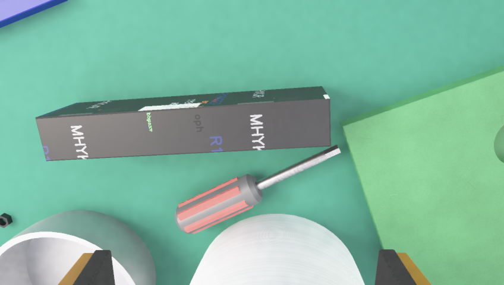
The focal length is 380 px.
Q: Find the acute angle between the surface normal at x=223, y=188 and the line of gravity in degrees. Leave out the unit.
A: 68
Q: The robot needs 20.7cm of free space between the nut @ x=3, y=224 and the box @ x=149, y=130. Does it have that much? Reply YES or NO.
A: NO
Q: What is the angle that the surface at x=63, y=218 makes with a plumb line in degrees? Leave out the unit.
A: 6
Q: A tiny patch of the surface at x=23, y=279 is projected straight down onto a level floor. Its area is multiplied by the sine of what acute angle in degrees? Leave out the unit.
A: 11
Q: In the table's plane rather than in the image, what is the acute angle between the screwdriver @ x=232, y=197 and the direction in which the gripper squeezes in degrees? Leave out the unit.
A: 29
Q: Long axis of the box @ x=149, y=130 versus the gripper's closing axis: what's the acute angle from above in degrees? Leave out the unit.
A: 5
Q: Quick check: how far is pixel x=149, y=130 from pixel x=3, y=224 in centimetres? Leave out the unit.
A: 17.7
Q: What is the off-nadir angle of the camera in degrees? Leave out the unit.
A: 18
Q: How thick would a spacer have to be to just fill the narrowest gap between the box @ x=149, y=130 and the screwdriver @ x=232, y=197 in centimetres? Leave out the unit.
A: 1.2
